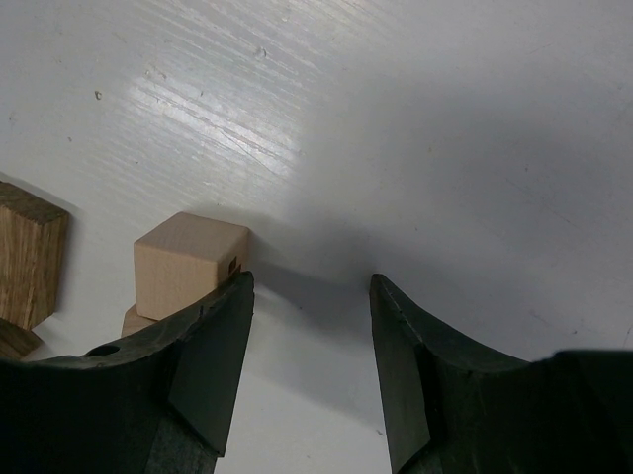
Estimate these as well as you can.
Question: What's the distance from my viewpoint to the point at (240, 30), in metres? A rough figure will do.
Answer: Roughly 0.12 m

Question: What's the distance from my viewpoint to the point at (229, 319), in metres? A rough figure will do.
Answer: Roughly 0.12 m

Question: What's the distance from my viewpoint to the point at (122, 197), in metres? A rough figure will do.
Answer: Roughly 0.15 m

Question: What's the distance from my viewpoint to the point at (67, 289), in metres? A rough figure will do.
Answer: Roughly 0.18 m

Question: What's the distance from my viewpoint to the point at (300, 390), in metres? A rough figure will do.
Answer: Roughly 0.18 m

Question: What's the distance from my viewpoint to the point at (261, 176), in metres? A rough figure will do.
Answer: Roughly 0.14 m

